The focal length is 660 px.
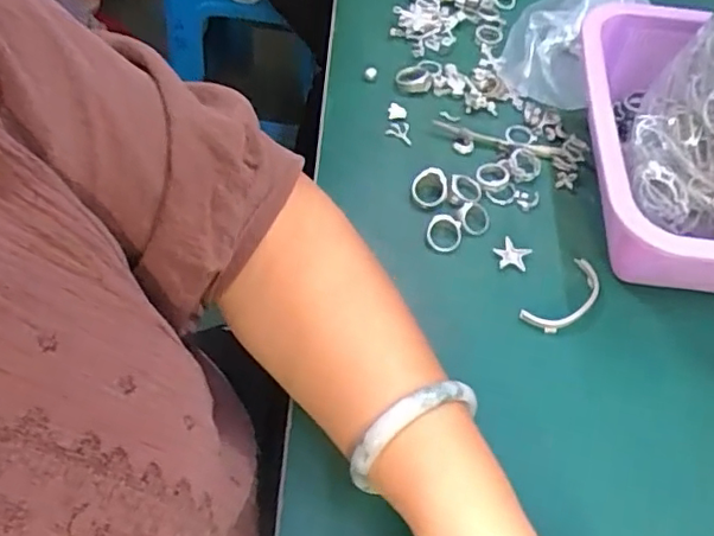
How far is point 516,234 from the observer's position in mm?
452

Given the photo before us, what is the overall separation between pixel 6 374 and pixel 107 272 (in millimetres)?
54

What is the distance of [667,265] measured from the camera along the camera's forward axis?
1.257 feet

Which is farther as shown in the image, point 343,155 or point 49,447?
point 343,155

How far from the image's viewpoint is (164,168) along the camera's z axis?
270 millimetres

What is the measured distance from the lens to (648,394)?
389 millimetres

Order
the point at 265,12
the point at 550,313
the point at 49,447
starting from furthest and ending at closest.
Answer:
the point at 265,12
the point at 550,313
the point at 49,447

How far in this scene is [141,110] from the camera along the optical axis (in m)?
0.266

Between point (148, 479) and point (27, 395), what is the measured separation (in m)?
0.053

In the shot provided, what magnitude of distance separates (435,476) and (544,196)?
0.260m

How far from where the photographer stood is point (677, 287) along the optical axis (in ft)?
1.412

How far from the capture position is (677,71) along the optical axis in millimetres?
415

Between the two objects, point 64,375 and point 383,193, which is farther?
point 383,193

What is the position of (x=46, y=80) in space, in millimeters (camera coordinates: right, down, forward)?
(-104, -63, 223)

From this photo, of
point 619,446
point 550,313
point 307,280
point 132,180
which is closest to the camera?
point 132,180

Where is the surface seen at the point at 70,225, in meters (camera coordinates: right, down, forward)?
(-0.100, -0.015, 0.231)

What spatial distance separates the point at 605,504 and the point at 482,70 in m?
0.338

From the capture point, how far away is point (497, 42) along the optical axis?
56.0 centimetres

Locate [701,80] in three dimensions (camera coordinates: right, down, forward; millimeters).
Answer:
(201, -110, 387)

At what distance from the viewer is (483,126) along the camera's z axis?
1.658 ft

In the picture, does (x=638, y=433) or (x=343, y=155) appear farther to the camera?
(x=343, y=155)

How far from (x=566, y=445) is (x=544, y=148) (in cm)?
22.3

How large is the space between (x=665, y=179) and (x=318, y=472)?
26.2cm
